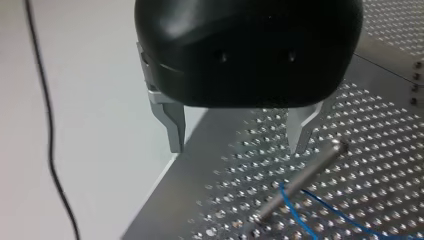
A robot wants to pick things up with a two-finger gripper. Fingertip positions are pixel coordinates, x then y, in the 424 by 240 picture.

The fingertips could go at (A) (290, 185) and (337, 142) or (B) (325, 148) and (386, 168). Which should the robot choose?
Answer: A

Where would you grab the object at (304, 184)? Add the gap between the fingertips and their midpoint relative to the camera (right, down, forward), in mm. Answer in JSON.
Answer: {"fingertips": [[299, 150], [332, 186]], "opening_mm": 33, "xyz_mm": [70, 27, 213]}

